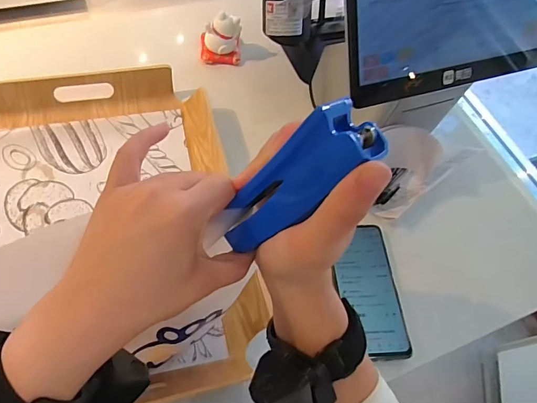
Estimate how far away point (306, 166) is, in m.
0.217
